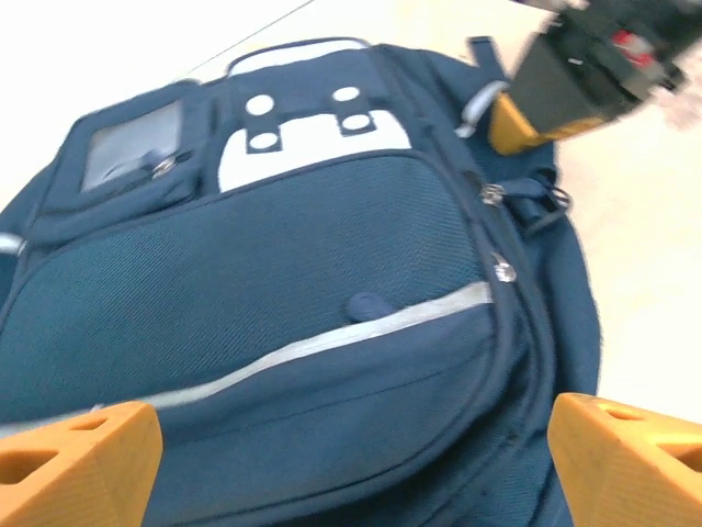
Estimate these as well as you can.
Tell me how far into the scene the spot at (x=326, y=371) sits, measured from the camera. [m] 0.168 m
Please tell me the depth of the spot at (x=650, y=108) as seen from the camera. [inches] 14.9 in
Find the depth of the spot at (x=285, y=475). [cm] 15.5 cm
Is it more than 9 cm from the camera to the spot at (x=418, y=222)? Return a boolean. true
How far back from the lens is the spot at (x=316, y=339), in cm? 17.7 cm
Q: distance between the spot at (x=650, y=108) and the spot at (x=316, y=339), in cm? 38.9 cm
